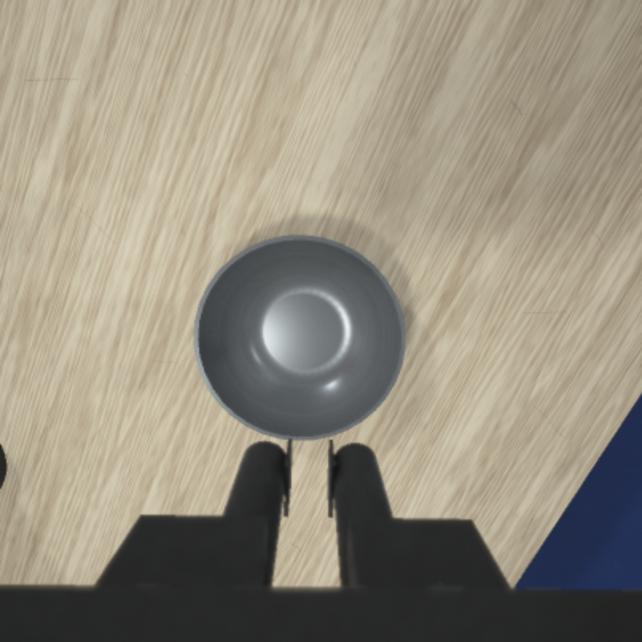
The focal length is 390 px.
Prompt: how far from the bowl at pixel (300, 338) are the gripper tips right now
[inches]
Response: roughly 7.1 inches

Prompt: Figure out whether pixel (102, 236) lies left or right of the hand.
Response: left

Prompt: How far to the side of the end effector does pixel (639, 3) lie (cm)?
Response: right by 21.1 centimeters

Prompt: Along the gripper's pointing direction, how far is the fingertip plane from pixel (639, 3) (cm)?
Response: roughly 18.1 centimeters

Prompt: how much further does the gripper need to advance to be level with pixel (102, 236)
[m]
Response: roughly 0.184 meters

